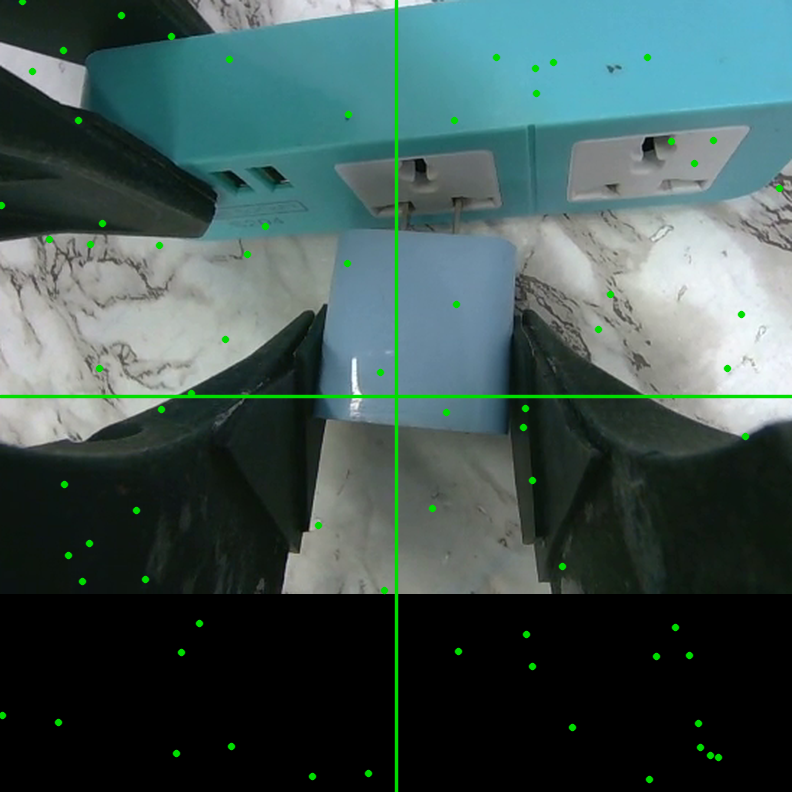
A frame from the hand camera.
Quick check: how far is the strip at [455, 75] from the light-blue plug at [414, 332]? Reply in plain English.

~5.2cm

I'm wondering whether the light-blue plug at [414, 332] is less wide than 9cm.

Yes

